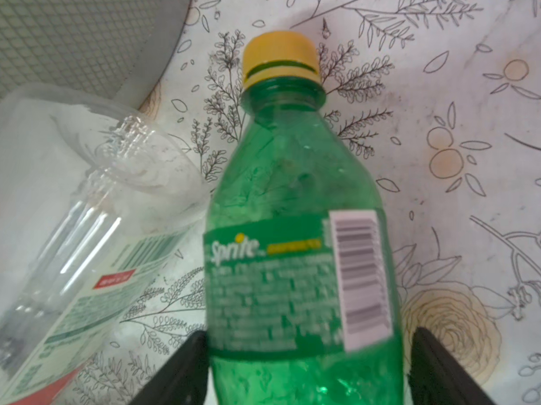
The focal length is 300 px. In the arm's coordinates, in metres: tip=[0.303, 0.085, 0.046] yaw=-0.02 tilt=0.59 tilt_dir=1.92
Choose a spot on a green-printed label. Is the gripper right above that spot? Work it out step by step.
Green-printed label: pixel (272, 294)
Spot straight below the gripper: (307, 348)
Offset right in the picture ≈ -0.002 m
Offset up in the picture ≈ 0.022 m
Picture right, in the arm's axes = (cos(yaw), sin(yaw)) = (cos(-0.02), sin(-0.02)) = (1.000, -0.020)
Picture up, in the arm's axes = (-sin(yaw), cos(yaw)) = (0.020, 1.000)
Move = offset right * picture right + offset up * picture up = -0.002 * (1.000, -0.020) + 0.022 * (0.020, 1.000) = (-0.002, 0.022) m
New position = tip + move = (0.303, 0.085) + (-0.002, 0.022) = (0.301, 0.107) m
Distance to move = sqrt((-0.002)^2 + 0.022^2) = 0.022 m
Lined up (within 0.02 m)? 0.022 >= 0.02, so no
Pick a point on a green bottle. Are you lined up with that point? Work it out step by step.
Green bottle: pixel (302, 301)
Spot straight below the gripper: (307, 348)
Offset right in the picture ≈ 0.005 m
Offset up in the picture ≈ 0.020 m
Picture right, in the arm's axes = (cos(yaw), sin(yaw)) = (cos(-0.02), sin(-0.02)) = (1.000, -0.020)
Picture up, in the arm's axes = (-sin(yaw), cos(yaw)) = (0.020, 1.000)
Move = offset right * picture right + offset up * picture up = 0.005 * (1.000, -0.020) + 0.020 * (0.020, 1.000) = (0.005, 0.020) m
New position = tip + move = (0.303, 0.085) + (0.005, 0.020) = (0.308, 0.105) m
Distance to move = sqrt(0.005^2 + 0.020^2) = 0.021 m
Lined up (within 0.02 m)? 0.021 >= 0.02, so no
